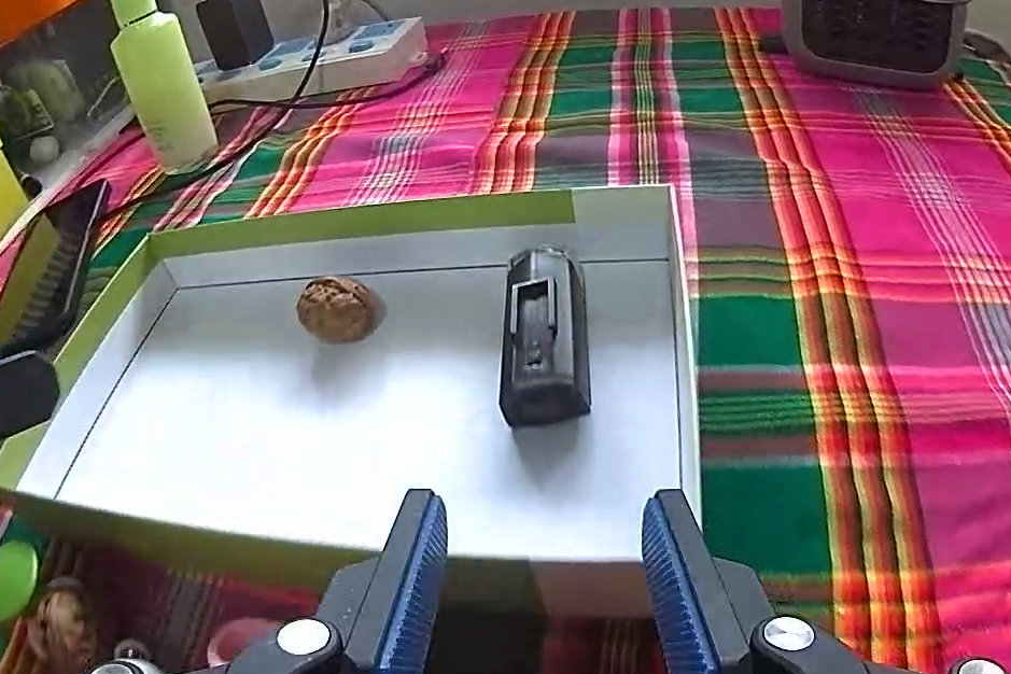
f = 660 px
Left or right: which direction should I push the phone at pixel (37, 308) to close its gap with the photo's centre line? Format: JSON
Answer:
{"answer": "right"}
If something is placed just left of the walnut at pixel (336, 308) in the picture, is it on the side of the walnut that faces the phone? Format: JSON
Answer:
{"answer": "yes"}
Which way does the walnut travel if it's shoved outward, away from the photo's middle, right or left? Format: JSON
Answer:
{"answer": "left"}
